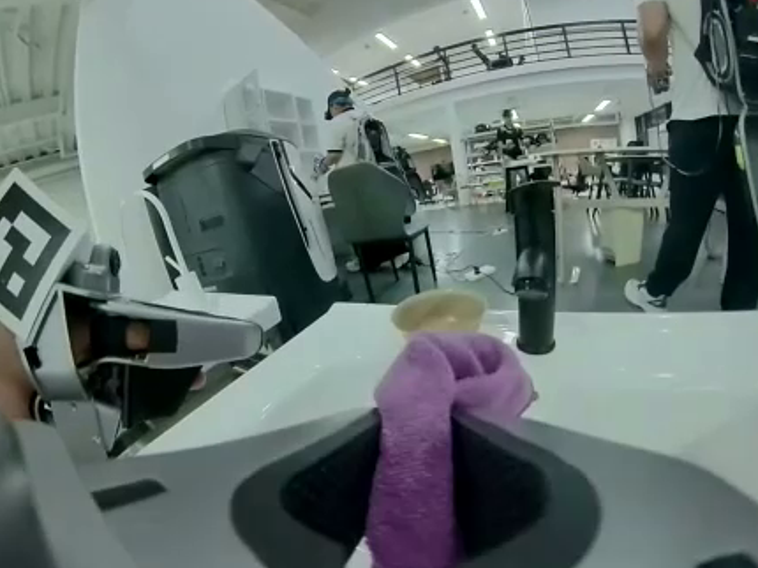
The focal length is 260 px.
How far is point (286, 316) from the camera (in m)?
1.010
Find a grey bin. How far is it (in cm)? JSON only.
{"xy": [233, 224], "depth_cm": 83.8}
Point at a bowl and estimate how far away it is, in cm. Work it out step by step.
Position in the image: (438, 311)
Endpoints: (391, 316), (486, 307)
Span in pixels = √((486 - 391)² + (316 - 307)²) = 95 px
Real span ≈ 12.2 cm
Distance = focal length · real span / span in pixels = 260 · 12.2 / 95 = 33.4 cm
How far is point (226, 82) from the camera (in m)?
1.621
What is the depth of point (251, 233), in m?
0.886
